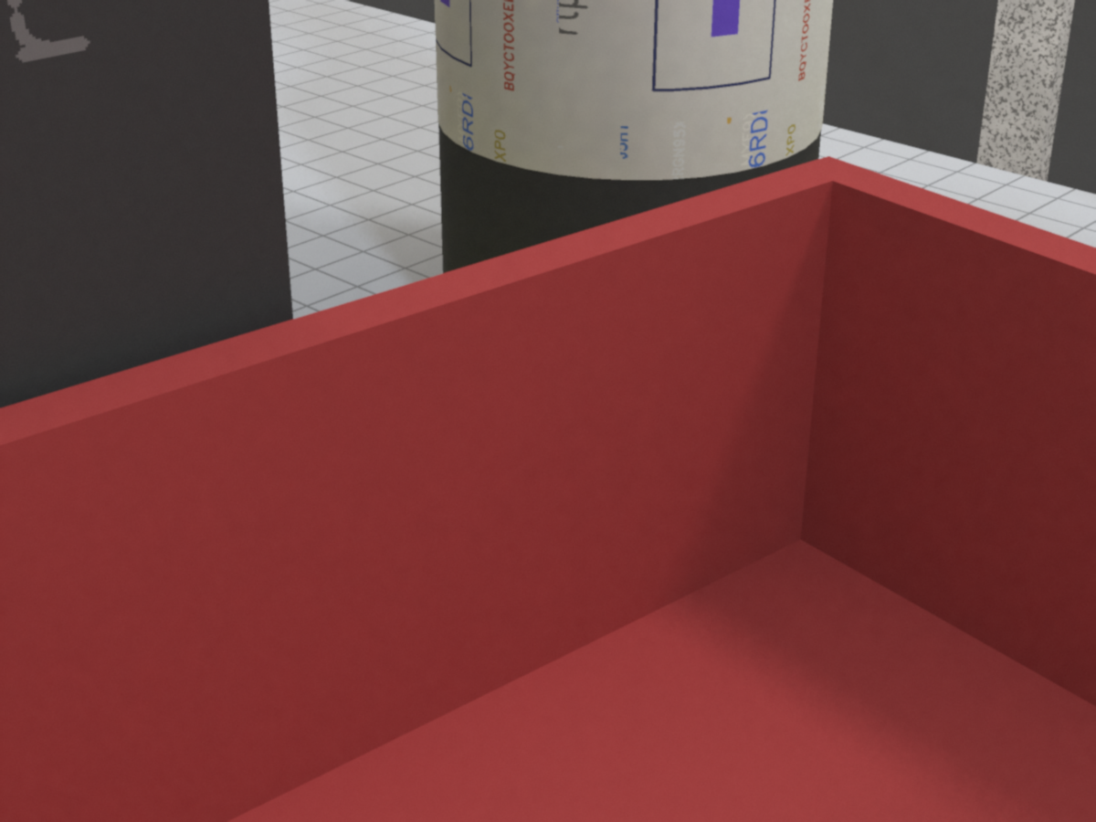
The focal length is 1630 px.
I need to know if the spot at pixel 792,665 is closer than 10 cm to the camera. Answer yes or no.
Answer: No
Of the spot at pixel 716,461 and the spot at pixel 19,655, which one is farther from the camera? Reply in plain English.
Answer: The more distant is the spot at pixel 716,461.
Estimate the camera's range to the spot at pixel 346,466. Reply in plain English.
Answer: 18.9 cm or so.
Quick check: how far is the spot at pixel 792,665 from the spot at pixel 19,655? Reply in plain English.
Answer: The distance is about 10.6 cm.
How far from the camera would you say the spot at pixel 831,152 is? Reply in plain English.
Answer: Its depth is about 43.5 cm.
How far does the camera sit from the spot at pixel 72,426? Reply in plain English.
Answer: I'd say 16.4 cm.
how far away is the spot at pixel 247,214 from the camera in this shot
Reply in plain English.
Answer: 18.4 cm or so.
